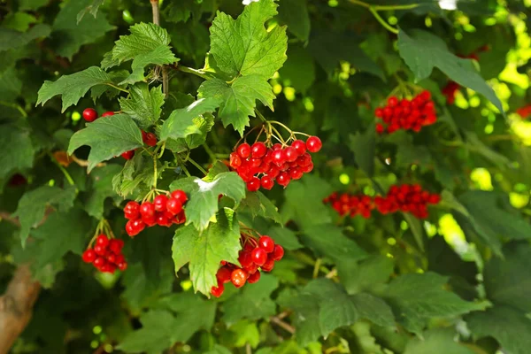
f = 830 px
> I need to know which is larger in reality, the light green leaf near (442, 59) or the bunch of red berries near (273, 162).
the light green leaf
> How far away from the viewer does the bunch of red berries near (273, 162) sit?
around 51.7 cm
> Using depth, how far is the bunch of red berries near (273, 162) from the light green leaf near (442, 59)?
around 22.2 cm
